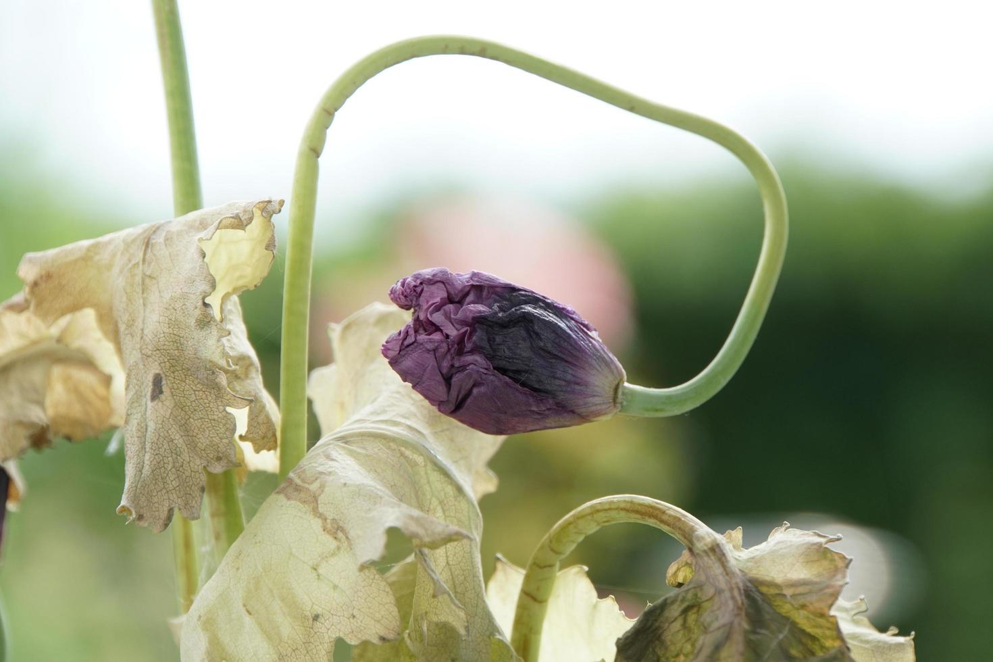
Query: What's the depth of the yellowing leaf at (170, 340) in this frame?
Result: roughly 262 mm
Query: Find the depth of the arched stem at (578, 84).
Result: roughly 293 mm
Query: Guess how far the purple poppy bud at (500, 353) is from the lens.
Result: roughly 275 mm
Query: What's the camera's distance to the spot at pixel (510, 336)?
Result: roughly 275 mm
Query: Report the depth value at the spot at pixel (503, 416).
Result: roughly 276 mm
Query: Depth of the spot at pixel (188, 351) from the viewer?
Result: roughly 260 mm
Query: What depth does the camera see the spot at pixel (209, 417) at?
Result: roughly 260 mm
